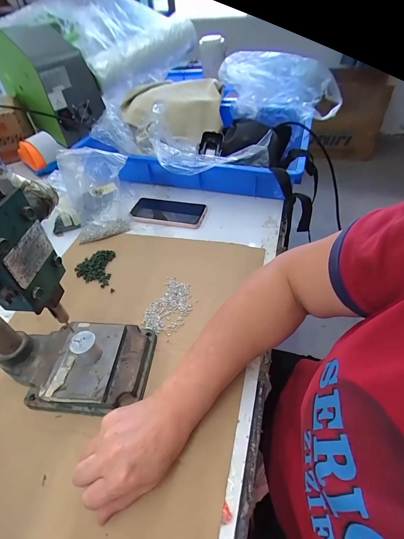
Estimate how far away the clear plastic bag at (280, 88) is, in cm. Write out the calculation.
Edge pixels: (225, 87), (338, 87)
Actual span ≈ 29.2 cm
Apparent span = 338 - 225 = 113 px
Focal length ≈ 290 px
Distance = focal length * actual span / apparent span = 290 * 29.2 / 113 = 74.9 cm
